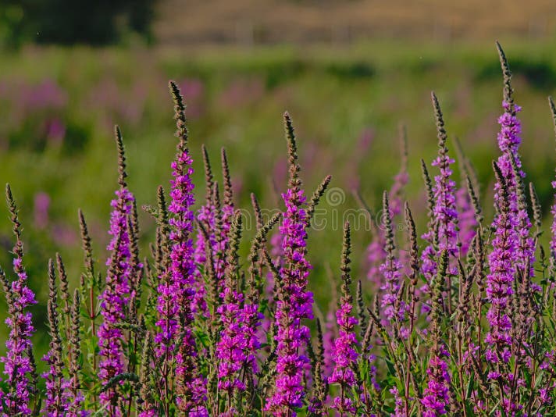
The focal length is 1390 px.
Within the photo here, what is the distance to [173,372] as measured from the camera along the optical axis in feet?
22.2

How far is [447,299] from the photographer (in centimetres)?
715

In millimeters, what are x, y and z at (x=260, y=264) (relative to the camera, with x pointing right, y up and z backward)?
(-84, -266, -6633)

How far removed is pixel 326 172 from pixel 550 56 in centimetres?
3499

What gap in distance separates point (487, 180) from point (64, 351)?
699 inches

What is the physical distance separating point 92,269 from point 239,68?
113ft

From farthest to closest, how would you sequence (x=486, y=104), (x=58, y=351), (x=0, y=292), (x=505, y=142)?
(x=486, y=104) > (x=0, y=292) > (x=505, y=142) > (x=58, y=351)

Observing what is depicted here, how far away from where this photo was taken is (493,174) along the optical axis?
23.5m

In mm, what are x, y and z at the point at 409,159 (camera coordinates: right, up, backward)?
(2426, 900, -25626)

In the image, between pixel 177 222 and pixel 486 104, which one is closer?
pixel 177 222

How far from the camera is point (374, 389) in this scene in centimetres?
623

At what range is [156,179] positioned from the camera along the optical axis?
22.7 meters

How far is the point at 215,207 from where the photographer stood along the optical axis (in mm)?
7182

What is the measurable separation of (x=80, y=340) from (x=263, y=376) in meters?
0.83

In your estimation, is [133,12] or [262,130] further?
[133,12]

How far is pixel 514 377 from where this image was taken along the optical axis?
17.9 ft

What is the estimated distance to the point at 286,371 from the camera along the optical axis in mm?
5523

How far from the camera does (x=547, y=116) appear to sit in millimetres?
31728

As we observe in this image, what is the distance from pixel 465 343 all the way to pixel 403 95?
2999cm

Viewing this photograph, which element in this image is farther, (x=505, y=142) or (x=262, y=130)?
(x=262, y=130)

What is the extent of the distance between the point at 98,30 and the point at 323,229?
39.9 m

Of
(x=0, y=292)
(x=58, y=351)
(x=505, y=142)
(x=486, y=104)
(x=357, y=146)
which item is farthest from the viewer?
(x=486, y=104)

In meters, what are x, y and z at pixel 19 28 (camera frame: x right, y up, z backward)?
(-8.97, 6.24, -48.24)
